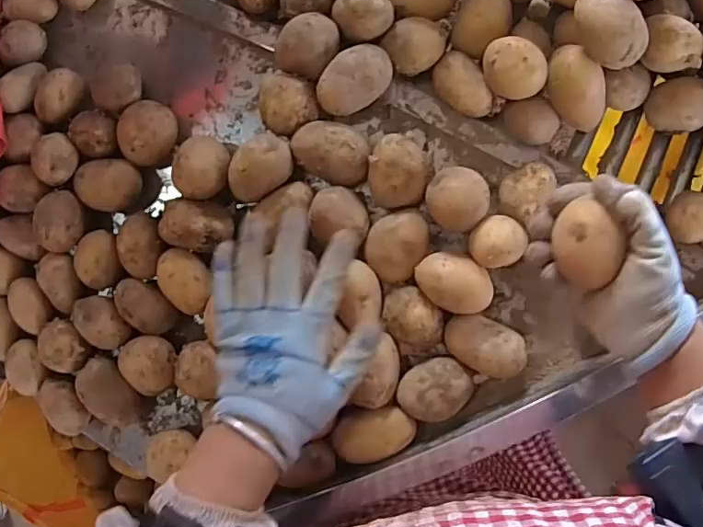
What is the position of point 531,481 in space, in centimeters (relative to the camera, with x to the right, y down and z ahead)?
(19.9, 24.9, 58.3)

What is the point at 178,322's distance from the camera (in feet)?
1.580

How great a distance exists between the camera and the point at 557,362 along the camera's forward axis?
1.482 ft

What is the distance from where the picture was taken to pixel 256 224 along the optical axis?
0.395 metres

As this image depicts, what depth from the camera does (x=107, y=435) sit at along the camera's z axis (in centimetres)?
49.2

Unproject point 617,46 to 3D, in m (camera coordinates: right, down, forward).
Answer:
(0.195, -0.161, 0.363)

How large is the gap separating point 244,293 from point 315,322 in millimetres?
55

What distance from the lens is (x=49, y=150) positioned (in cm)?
43.9

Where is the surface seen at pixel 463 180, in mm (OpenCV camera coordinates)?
(85, -63, 420)

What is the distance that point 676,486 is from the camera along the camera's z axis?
11.00 inches

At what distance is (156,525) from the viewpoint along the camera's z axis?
31.8 cm

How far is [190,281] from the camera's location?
448 mm

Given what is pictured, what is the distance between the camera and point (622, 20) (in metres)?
0.352

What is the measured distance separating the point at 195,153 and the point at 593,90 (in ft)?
1.060
